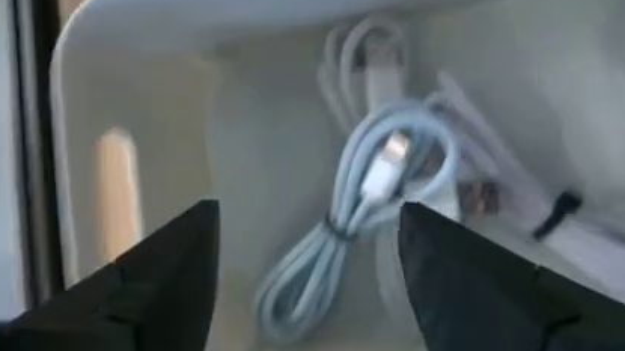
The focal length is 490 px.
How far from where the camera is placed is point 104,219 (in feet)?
0.528

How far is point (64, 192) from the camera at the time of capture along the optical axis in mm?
152

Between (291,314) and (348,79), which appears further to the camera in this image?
(291,314)

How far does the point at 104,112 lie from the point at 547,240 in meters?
0.156

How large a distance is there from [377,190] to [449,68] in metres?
0.054

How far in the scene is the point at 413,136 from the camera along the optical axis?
17.4 cm

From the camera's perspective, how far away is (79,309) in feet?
0.196

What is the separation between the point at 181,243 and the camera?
8.1 cm

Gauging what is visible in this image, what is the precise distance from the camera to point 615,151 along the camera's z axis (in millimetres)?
168

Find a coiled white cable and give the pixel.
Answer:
[356, 208]

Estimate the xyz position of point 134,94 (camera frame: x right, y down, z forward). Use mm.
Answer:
(-64, -29, 169)

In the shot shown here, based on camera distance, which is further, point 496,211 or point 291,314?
point 291,314

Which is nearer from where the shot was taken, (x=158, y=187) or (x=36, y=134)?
(x=158, y=187)

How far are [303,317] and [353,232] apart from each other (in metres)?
0.047

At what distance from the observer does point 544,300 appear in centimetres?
6.6

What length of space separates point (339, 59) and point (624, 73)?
0.313 feet

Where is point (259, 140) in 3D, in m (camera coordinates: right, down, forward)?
(-0.023, -0.015, 0.207)

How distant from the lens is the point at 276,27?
0.586ft
